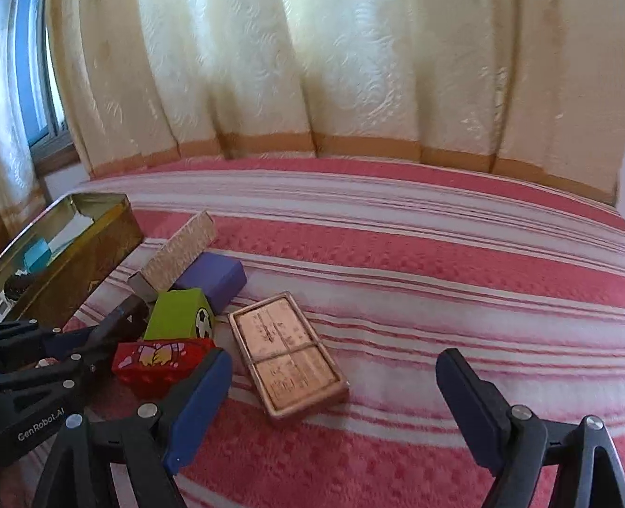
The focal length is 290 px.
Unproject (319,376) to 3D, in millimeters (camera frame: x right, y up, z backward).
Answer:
(3, -59, -132)

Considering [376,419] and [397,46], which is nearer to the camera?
[376,419]

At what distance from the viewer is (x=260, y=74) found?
13.21 inches

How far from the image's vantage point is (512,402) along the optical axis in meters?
0.116

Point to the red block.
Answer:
(161, 361)

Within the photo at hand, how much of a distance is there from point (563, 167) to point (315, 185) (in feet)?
1.224

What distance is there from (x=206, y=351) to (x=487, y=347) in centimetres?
16.1

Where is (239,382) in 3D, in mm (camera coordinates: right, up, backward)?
(-42, -71, -148)

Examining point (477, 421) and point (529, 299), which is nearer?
point (477, 421)

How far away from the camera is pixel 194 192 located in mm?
361

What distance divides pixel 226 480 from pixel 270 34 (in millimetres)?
434

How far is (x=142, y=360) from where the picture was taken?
12.7 cm

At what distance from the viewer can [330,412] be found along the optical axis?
0.427 feet

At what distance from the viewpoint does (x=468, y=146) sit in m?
0.338

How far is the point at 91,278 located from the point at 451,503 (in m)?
0.318

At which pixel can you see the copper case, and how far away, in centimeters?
[285,353], 14.3 centimeters

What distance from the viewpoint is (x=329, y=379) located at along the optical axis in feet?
0.427

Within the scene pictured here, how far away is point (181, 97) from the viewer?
1.242 ft

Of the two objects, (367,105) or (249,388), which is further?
(367,105)
